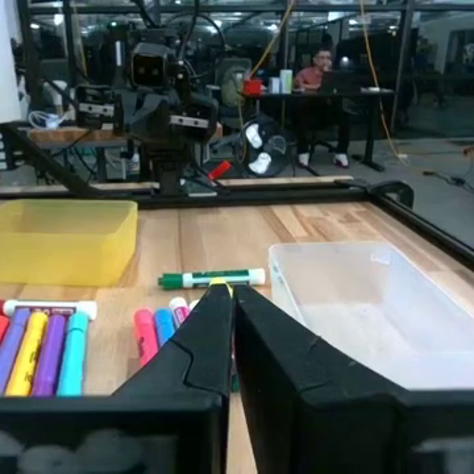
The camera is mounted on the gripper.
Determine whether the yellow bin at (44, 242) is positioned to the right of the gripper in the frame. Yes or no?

No.

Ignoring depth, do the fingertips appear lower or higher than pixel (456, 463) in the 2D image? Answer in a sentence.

In the 2D image, the fingertips appear higher than pixel (456, 463).

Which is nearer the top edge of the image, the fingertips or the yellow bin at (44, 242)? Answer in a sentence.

The yellow bin at (44, 242) is nearer the top of the image than the fingertips.

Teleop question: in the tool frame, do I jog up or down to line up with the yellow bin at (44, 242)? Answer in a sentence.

In gripper coordinates, the vertical direction toward the yellow bin at (44, 242) is down.

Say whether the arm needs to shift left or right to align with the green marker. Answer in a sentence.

Relative to the end effector, the green marker falls on the left.

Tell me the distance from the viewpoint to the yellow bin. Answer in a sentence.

From where the picture was taken, the yellow bin is about 19.0 in away.

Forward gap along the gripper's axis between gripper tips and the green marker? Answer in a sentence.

Depth-wise, along the approach, the green marker lies in front of the fingers by 13.3 in.

